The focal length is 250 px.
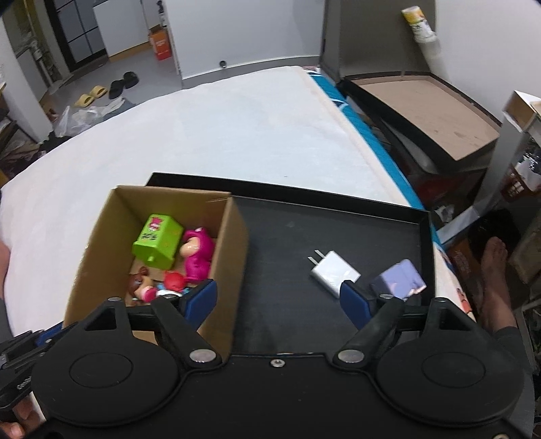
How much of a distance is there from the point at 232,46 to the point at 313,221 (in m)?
1.361

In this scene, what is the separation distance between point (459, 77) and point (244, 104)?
2.284 ft

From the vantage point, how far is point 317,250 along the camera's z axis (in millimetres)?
310

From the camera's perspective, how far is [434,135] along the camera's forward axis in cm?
44.7

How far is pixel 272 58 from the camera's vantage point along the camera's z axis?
1320 mm

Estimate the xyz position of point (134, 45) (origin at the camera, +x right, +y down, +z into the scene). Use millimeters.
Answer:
(-1374, -1712, 1672)

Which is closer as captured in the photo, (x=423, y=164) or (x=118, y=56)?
(x=423, y=164)

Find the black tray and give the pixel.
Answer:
(338, 216)

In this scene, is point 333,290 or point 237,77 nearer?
point 333,290

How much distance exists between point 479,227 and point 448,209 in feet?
0.567

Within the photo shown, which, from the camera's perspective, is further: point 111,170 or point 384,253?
point 111,170

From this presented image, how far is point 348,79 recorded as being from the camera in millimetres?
516

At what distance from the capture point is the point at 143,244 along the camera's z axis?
0.248 m

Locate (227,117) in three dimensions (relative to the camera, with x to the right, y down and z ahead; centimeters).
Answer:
(-9.8, -20.5, 45.0)

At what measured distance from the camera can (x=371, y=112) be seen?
20.26 inches

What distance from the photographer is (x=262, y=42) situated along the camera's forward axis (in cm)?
120.1

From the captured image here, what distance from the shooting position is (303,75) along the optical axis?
1.691 ft

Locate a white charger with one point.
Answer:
[333,272]

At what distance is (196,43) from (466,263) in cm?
159.3
